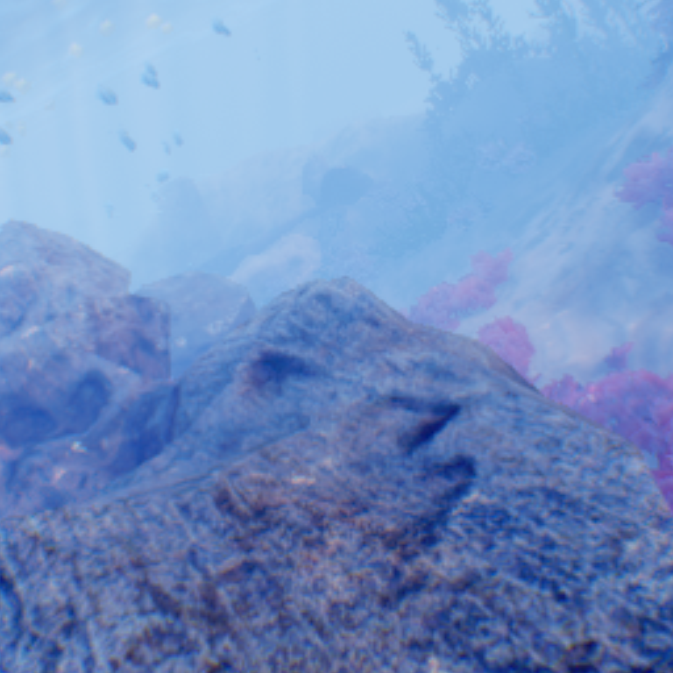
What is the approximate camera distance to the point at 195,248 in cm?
3248

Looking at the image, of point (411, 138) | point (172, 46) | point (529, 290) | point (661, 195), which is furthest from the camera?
point (172, 46)

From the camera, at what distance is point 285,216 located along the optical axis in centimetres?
2922

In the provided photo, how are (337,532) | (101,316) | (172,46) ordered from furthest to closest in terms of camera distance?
(172,46) > (101,316) > (337,532)

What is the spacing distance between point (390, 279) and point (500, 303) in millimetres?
9712

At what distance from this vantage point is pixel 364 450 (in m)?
5.42

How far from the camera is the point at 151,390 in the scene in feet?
31.3

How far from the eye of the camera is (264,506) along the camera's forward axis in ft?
15.5

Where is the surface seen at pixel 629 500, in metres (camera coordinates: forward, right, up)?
(4.03, 1.35, -0.72)

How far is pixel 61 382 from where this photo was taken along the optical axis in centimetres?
1020

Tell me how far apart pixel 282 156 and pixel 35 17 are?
12099mm

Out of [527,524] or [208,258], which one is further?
[208,258]

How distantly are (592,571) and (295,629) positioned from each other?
1.29 metres

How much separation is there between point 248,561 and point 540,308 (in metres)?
11.0

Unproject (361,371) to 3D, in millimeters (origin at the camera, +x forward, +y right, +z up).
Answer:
(6338, 190, -214)

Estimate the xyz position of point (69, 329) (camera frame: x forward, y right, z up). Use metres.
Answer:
(10.44, -3.25, 0.16)

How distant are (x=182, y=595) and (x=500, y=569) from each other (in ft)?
4.80

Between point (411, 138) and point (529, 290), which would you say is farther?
point (411, 138)

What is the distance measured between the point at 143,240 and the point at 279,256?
13.8 meters

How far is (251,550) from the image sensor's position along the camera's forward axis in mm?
4408

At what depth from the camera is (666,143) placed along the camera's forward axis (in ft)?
49.9

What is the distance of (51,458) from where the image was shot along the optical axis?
919 cm

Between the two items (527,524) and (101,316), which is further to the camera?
(101,316)
